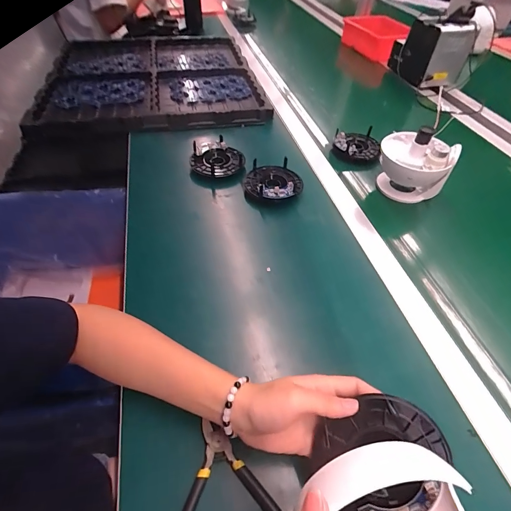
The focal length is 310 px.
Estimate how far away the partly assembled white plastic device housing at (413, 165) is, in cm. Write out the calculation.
Edge pixels: (379, 157), (459, 157)
Physical size ≈ 14.1 cm
Apparent size = 459 - 379 = 80 px
Depth = focal length · physical size / apparent size = 310 · 14.1 / 80 = 54.6 cm
